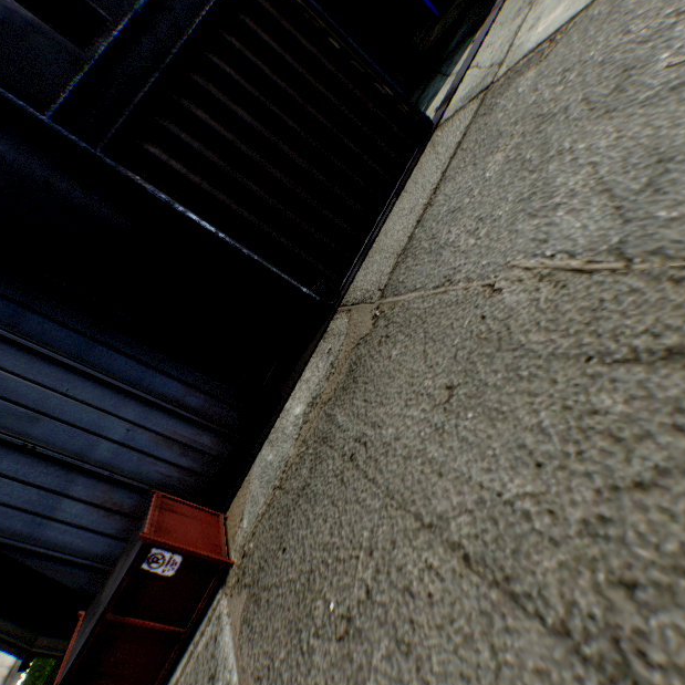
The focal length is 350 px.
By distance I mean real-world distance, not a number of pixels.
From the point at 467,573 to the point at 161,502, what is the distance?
15.4ft

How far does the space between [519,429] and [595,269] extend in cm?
137

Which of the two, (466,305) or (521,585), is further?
(466,305)

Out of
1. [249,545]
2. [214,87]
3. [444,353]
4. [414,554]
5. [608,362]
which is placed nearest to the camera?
[608,362]

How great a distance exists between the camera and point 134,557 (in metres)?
4.27

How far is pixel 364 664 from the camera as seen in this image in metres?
2.33

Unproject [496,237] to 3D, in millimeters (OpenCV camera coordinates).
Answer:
(1558, -1064, 3569)

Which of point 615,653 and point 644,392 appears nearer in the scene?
point 615,653

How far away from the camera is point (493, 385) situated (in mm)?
2628

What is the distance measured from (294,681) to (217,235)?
5695mm

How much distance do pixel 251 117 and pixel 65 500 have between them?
6.86 m

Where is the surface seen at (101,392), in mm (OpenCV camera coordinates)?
(-3734, 771, 5501)

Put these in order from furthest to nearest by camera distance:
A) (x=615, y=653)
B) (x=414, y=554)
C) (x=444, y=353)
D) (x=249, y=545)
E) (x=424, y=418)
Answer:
(x=249, y=545)
(x=444, y=353)
(x=424, y=418)
(x=414, y=554)
(x=615, y=653)

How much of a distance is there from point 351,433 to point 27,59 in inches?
266

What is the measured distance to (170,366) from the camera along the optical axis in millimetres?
5870

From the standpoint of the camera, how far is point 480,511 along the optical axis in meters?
2.20

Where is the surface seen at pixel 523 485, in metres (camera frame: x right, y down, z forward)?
(1.05, 0.83, 2.06)

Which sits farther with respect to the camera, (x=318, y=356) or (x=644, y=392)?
(x=318, y=356)

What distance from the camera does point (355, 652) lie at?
243cm

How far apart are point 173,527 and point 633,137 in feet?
21.5

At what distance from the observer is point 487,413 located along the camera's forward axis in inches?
100

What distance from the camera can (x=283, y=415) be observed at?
607 centimetres

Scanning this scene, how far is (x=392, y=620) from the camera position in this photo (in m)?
2.33
